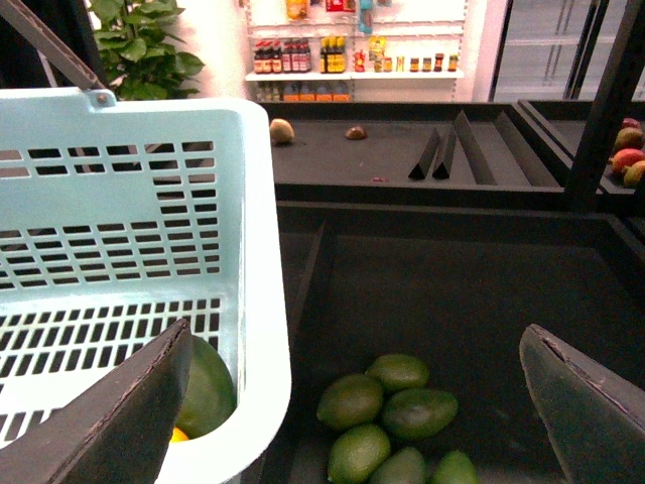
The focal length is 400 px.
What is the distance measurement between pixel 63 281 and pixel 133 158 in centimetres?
17.1

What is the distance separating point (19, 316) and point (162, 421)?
422 millimetres

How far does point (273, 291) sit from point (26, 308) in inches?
13.77

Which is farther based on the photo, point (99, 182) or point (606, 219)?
point (606, 219)

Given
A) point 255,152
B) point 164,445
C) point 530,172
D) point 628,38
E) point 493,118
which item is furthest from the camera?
point 493,118

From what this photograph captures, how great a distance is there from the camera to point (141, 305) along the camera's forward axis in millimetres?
414

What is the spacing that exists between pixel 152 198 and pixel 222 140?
8.7 centimetres

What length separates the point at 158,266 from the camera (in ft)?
1.351

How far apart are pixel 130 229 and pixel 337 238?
553 mm

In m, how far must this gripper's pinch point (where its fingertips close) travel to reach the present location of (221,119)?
0.275

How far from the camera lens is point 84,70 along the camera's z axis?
0.295 metres

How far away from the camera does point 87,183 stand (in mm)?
345

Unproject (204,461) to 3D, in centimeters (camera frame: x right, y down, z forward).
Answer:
(-4.2, 7.5, 13.9)

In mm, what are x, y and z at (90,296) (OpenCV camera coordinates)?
(-242, 52, 415)

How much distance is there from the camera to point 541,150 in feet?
3.504

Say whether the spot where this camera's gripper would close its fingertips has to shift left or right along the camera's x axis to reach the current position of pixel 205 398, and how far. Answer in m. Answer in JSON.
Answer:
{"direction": "left", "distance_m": 0.095}

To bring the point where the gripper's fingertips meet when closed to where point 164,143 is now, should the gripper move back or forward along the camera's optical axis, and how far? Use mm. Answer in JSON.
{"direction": "forward", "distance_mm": 233}

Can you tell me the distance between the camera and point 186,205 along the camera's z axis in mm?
371

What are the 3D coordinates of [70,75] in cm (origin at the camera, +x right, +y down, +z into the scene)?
(-18.5, -12.6, 29.1)

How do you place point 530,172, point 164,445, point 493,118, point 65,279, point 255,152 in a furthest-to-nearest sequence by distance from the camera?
point 493,118
point 530,172
point 65,279
point 255,152
point 164,445

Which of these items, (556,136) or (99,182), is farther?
(556,136)

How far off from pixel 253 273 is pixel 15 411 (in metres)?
0.286

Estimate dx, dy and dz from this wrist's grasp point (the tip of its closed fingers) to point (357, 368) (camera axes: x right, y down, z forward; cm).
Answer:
(4.4, 16.1, 50.5)

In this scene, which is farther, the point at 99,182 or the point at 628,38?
the point at 628,38

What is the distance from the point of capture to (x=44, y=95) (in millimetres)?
301

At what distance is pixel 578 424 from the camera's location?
0.264ft

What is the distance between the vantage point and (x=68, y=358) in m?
0.368
